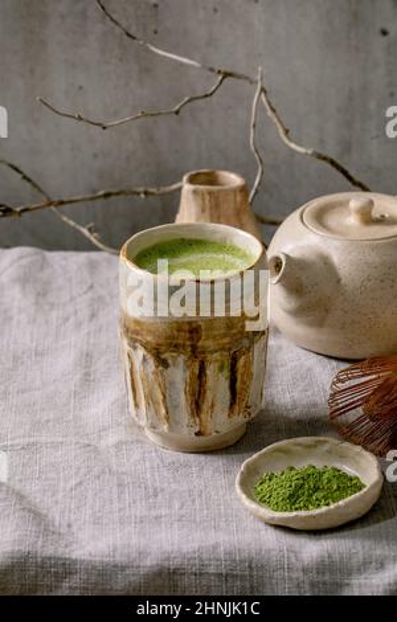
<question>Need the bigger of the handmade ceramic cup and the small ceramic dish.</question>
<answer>The handmade ceramic cup.</answer>
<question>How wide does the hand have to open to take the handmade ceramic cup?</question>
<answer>8 cm.</answer>
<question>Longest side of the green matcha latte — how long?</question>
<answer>6 cm.</answer>
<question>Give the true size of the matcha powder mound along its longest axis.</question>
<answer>6 cm.</answer>
